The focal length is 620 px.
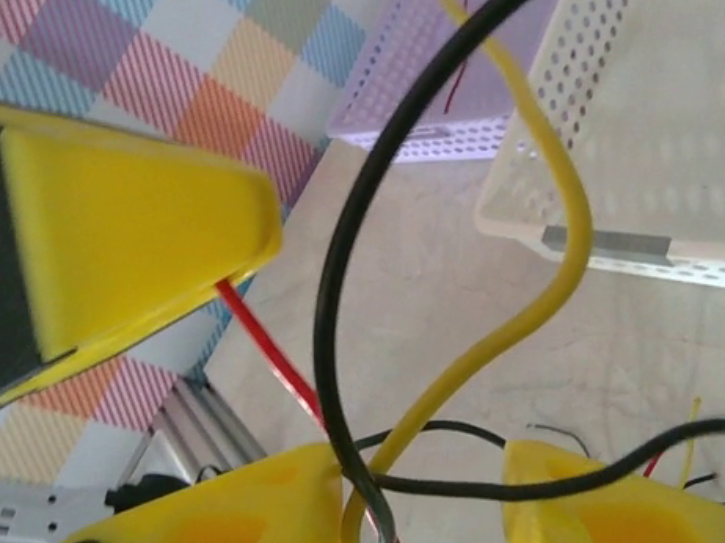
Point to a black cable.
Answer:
(342, 226)

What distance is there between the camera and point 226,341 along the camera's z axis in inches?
30.67

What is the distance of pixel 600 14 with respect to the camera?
1.508 feet

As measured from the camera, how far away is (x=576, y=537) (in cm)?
6.6

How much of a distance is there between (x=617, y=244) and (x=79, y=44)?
23.96 inches

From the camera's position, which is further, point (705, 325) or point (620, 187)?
point (620, 187)

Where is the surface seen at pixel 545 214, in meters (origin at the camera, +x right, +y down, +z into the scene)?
(0.136, -0.043, 0.448)

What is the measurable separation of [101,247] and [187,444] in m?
0.697

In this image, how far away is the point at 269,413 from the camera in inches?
25.44

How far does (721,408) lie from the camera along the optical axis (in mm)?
328

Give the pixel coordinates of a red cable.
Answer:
(269,342)

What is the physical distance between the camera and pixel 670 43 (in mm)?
446

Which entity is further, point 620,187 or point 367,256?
point 367,256

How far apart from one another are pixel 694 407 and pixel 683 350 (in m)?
0.034

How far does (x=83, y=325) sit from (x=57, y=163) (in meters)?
0.024

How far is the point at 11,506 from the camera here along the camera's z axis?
17.34 inches

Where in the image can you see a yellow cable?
(579,209)

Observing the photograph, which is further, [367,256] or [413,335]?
[367,256]

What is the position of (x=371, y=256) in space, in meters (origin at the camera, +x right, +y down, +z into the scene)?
(0.010, -0.016, 0.628)

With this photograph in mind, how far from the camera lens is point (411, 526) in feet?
1.490
